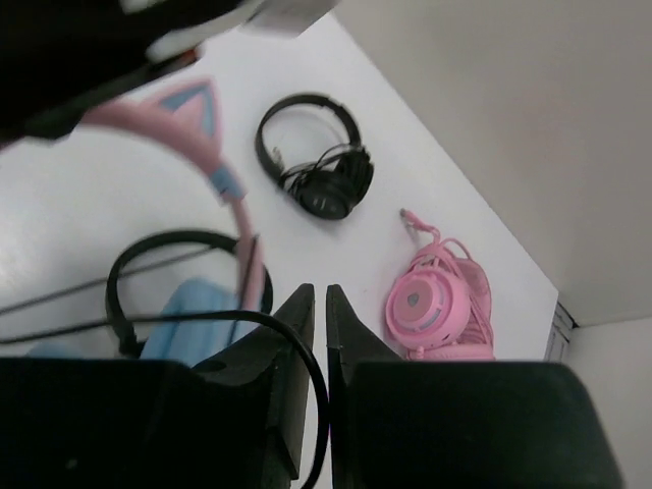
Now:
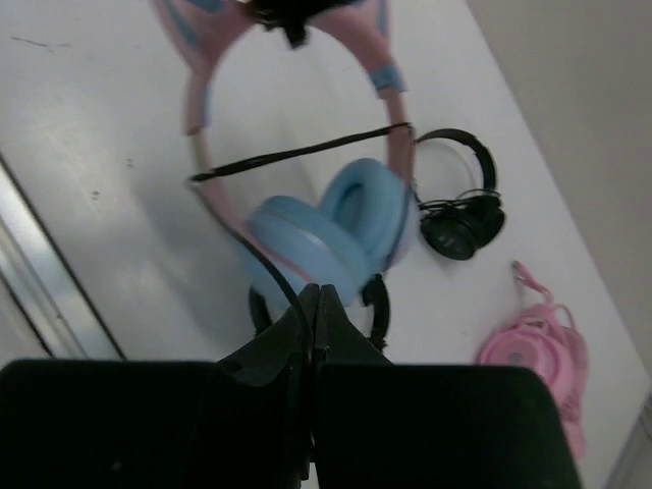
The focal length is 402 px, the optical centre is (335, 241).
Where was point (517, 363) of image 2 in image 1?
[415, 303]
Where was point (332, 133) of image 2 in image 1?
hidden
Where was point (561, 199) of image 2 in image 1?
[435, 141]
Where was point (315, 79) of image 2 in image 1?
hidden
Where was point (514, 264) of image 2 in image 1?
[402, 212]
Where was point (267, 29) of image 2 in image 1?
moved
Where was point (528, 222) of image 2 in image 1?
[407, 169]
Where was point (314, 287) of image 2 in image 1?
on the gripper
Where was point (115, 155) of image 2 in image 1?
out of view
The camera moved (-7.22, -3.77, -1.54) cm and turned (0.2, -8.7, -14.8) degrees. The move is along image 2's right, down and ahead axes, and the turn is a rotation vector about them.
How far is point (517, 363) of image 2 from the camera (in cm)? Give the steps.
Match in image 1: (415, 303)
Lens distortion: small
Without the rotation = (415, 303) rotated by (-0.2, 8.7, 14.8) degrees = (460, 334)
Disparity in x = 460 - 517 = -57 px
Pixels from centre = 460 - 335 = 125 px
Depth = (focal length * move right - pixels from centre * move ahead) / disparity = (402 * (-7.22) - 125 * (-1.54)) / (-57) = (-2902.44 - (-192.5)) / (-57) = -2709.94 / (-57) = 47.5 cm
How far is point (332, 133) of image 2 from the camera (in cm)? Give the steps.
Match in image 1: hidden, so can't triangulate
Depth by eye ≈ 48.2 cm
